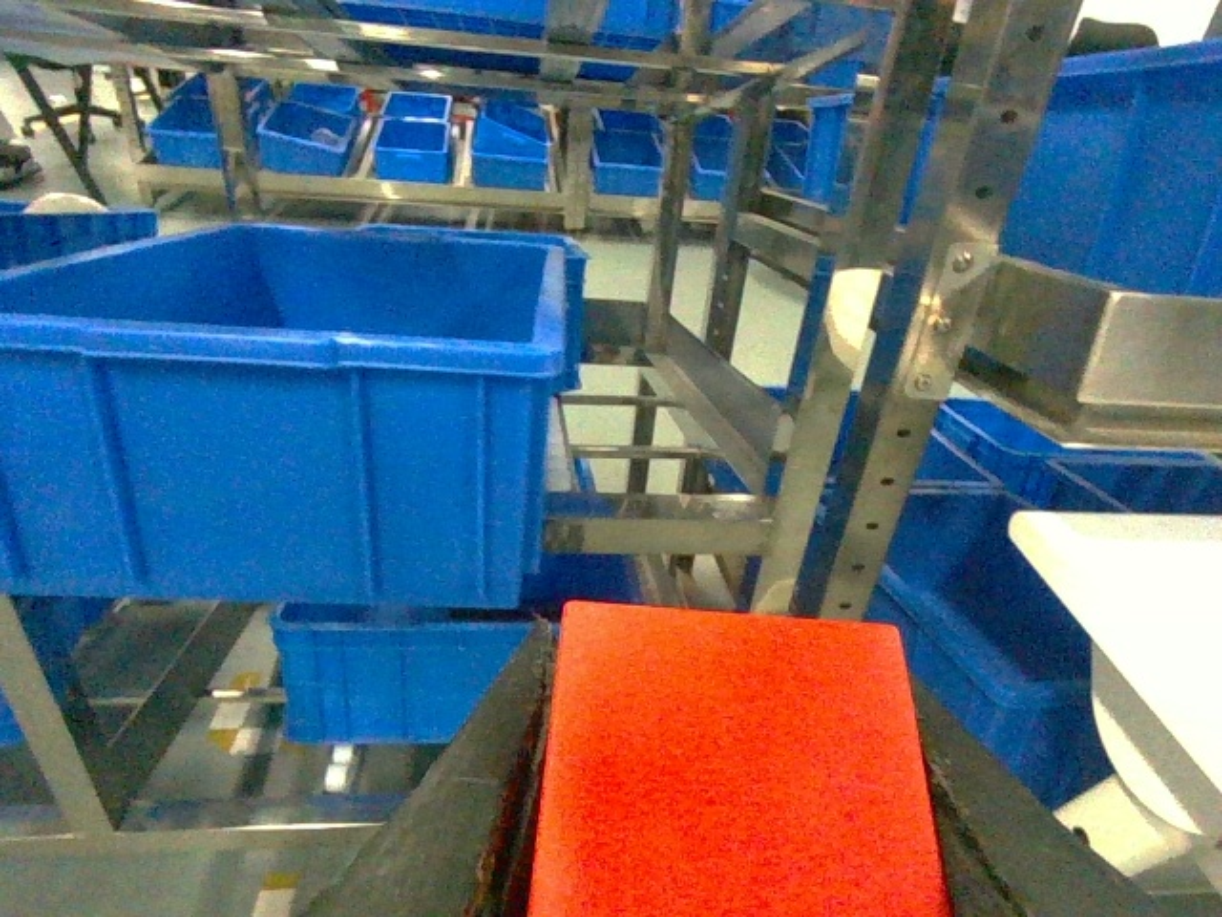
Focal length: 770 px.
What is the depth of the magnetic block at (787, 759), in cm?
6.9
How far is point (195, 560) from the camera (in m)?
0.436
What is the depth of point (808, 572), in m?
0.777
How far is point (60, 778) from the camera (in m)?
0.721
